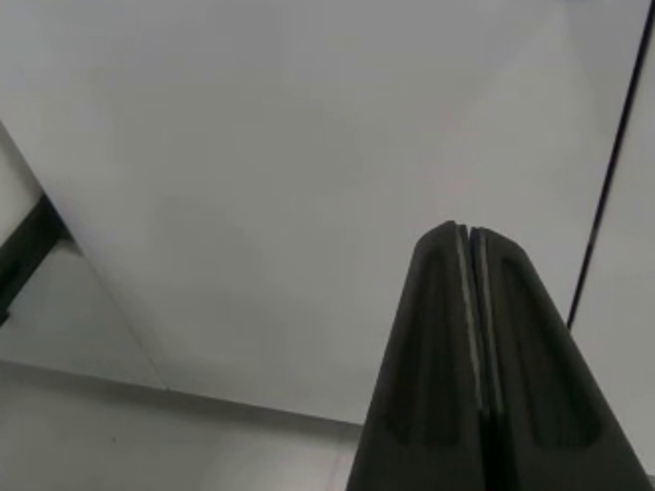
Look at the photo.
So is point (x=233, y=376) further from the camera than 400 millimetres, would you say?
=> yes
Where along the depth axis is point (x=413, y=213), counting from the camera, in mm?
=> 451
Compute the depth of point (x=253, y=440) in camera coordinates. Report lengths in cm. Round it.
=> 79
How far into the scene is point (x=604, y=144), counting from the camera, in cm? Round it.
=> 37
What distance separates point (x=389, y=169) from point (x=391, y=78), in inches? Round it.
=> 3
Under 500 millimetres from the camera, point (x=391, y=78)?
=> yes
